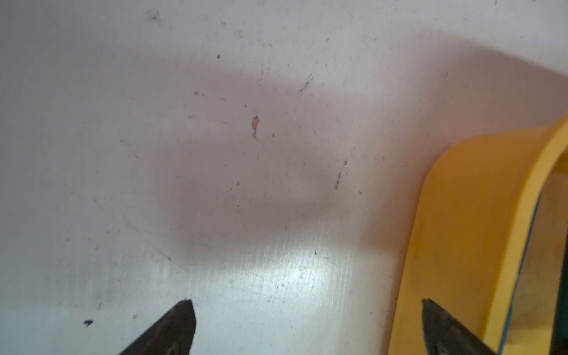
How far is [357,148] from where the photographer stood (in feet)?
0.45

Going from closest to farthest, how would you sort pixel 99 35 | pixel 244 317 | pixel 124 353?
pixel 124 353
pixel 99 35
pixel 244 317

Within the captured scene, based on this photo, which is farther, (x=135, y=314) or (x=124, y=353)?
(x=135, y=314)

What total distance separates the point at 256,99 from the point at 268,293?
4.03 inches

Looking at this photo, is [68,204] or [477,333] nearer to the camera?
[477,333]

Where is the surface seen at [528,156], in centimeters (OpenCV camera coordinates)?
(9.0, -0.7, 7.8)

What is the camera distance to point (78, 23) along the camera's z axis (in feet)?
0.36

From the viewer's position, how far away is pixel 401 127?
0.460ft

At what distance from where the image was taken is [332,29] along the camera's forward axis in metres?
0.13

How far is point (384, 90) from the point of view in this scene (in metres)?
0.14

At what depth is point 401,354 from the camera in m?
0.13

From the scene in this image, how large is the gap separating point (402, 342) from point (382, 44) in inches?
6.52

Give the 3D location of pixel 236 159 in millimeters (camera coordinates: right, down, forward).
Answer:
(-24, -9, 126)

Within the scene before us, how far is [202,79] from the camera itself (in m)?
0.12

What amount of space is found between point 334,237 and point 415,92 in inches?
3.85

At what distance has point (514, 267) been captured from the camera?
0.08 m

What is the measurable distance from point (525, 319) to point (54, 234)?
0.32 metres

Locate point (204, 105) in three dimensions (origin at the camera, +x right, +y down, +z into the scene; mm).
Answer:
(-39, -33, 121)

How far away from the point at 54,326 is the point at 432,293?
0.18 m

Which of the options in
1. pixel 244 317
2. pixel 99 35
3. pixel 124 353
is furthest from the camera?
pixel 244 317

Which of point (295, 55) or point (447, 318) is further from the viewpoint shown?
point (295, 55)

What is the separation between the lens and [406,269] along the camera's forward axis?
0.14 metres

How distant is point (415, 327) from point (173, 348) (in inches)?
4.65
